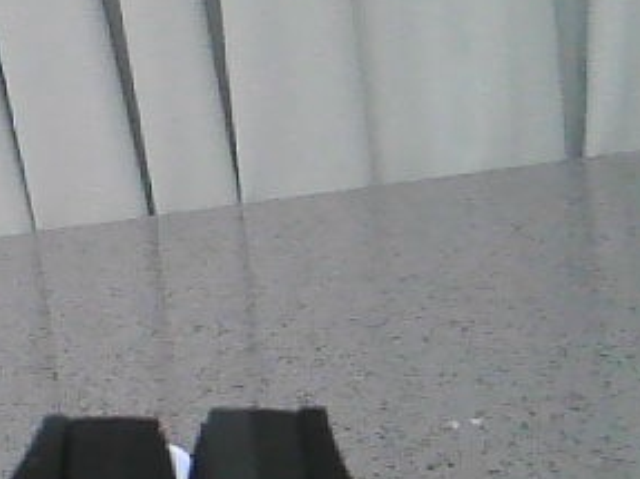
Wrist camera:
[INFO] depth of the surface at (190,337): 55cm
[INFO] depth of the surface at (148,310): 59cm
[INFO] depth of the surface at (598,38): 76cm
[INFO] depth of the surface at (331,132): 76cm
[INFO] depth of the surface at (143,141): 74cm
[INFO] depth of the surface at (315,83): 74cm
